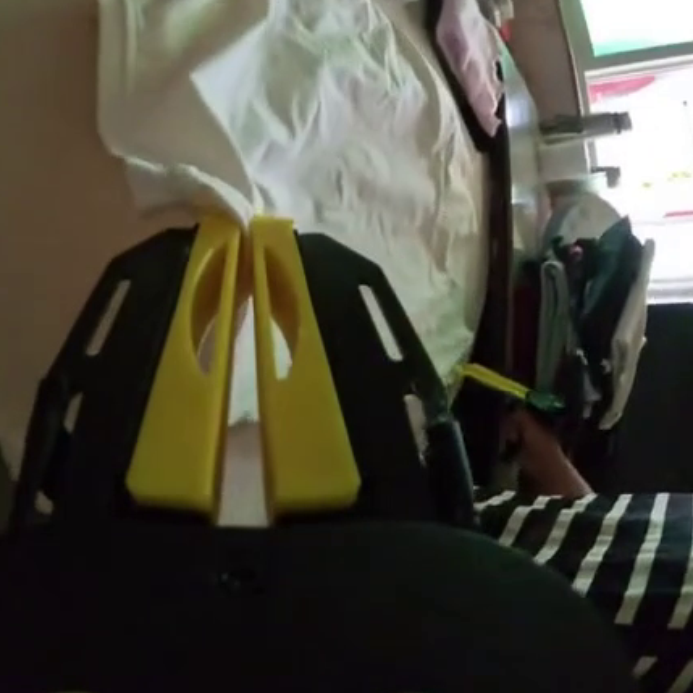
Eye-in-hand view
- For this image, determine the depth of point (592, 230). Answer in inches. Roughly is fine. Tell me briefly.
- The estimated depth of point (592, 230) from the camera is 43 in.
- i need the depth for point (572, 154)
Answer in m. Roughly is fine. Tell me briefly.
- Measured from the camera, point (572, 154) is 1.16 m away.
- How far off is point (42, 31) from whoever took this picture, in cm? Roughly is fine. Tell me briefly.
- From the lens, point (42, 31) is about 17 cm away.
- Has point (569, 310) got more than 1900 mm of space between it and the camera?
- no
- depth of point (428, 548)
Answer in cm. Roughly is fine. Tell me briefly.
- Along the camera's viewing axis, point (428, 548) is 6 cm out.
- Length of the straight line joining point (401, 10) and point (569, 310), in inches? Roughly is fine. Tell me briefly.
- The direct distance between point (401, 10) and point (569, 310) works out to 25 in.
